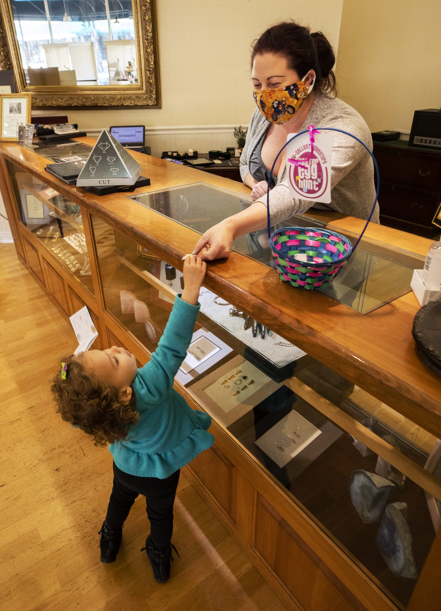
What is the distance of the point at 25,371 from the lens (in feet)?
7.68

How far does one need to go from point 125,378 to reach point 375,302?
2.04ft

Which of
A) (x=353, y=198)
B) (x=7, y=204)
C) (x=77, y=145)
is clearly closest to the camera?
(x=353, y=198)

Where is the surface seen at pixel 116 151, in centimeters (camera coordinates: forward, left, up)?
(153, 41, 60)

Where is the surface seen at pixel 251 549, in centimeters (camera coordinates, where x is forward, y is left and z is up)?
(139, -11, -87)

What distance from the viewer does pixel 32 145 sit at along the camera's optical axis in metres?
2.73

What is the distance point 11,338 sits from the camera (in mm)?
2617

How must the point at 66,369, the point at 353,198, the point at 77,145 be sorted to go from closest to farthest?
1. the point at 66,369
2. the point at 353,198
3. the point at 77,145

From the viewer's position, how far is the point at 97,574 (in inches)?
55.3

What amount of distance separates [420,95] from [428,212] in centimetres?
129

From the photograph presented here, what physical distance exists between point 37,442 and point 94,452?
30 centimetres

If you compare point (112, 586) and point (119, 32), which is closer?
point (112, 586)

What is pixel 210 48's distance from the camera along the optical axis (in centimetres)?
348

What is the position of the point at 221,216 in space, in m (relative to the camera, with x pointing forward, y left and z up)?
(1.34, 0.00, 0.30)

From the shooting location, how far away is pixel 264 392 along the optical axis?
1.35 metres

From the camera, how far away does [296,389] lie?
1109mm

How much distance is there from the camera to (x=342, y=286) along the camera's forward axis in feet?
2.91

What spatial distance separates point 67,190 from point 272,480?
1.39 m

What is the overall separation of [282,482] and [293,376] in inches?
12.3

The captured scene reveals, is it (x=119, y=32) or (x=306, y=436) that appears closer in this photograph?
(x=306, y=436)

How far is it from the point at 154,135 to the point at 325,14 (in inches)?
71.0

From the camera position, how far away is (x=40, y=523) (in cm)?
157
